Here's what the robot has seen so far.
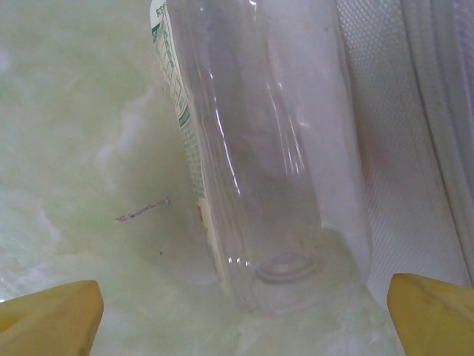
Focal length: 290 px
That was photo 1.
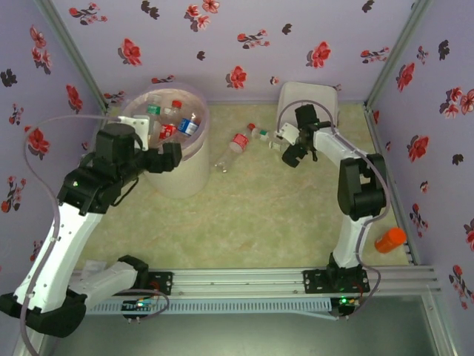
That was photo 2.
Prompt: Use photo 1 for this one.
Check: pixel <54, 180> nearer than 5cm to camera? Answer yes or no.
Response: no

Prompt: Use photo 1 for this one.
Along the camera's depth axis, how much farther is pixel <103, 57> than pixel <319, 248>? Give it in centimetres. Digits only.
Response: 2.3

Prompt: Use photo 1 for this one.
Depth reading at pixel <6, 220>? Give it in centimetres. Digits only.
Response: 12.4

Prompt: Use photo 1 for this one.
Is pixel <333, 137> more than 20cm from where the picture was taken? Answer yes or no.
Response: no

